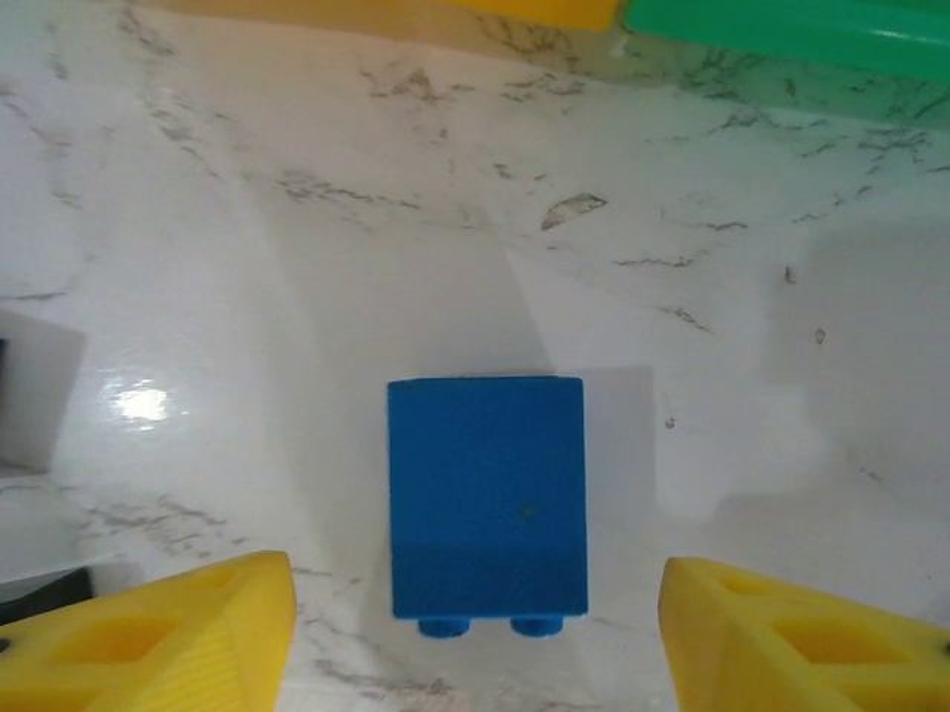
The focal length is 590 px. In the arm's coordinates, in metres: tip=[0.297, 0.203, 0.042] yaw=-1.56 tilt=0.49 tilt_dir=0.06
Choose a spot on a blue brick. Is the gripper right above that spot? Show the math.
Blue brick: pixel (487, 491)
Going straight down, the gripper lands at: (480, 559)
Gap right in the image: about 0.001 m
Gap up in the image: about 0.013 m
Image right, in the arm's axes = (cos(yaw), sin(yaw)) = (cos(-1.56), sin(-1.56)) = (0.011, -1.000)
Image up, in the arm's axes = (-sin(yaw), cos(yaw)) = (1.000, 0.011)
Move = gap right * image right + gap up * image up = 0.001 * (0.011, -1.000) + 0.013 * (1.000, 0.011) = (0.013, -0.001) m
Target = tip + move = (0.297, 0.203) + (0.013, -0.001) = (0.310, 0.202) m
Distance to move = sqrt(0.013^2 + (-0.001)^2) = 0.013 m
Lined up (within 0.02 m)? 0.013 < 0.02, so yes
